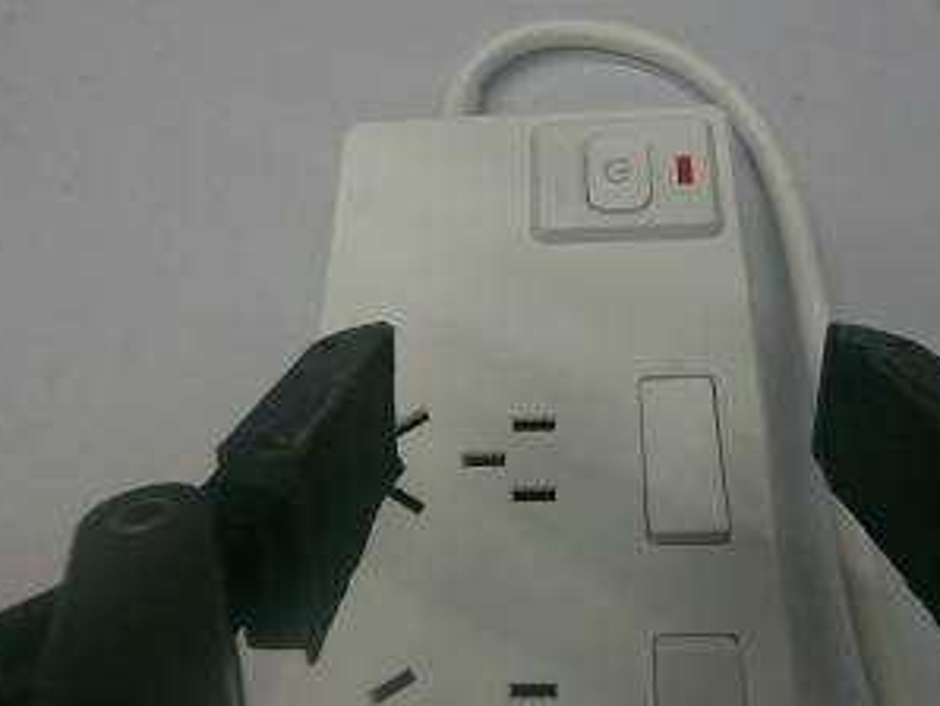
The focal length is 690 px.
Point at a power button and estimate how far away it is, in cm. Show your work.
Pixel: (616, 152)
Opposite edges: (588, 173), (648, 173)
Size in the image = 648 - 588 = 60 px
True size ≈ 1.2 cm
Depth = focal length · true size / size in the image = 690 · 1.2 / 60 = 13.8 cm
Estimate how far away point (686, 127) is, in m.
0.147
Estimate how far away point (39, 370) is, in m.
0.164
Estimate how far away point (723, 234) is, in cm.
13.9
